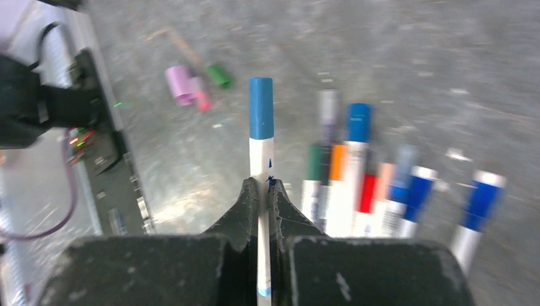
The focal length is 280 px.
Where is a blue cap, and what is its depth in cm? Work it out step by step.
Pixel: (261, 87)
Endpoints: (260, 77), (261, 139)
Size in the image = √((261 - 260)² + (139 - 77)²) = 62 px
Physical size ≈ 3.0 cm
Distance from the camera = focal length · physical size / size in the image = 280 · 3.0 / 62 = 13.5 cm
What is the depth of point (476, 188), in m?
0.193
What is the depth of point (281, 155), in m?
0.271
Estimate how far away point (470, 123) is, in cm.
19.4
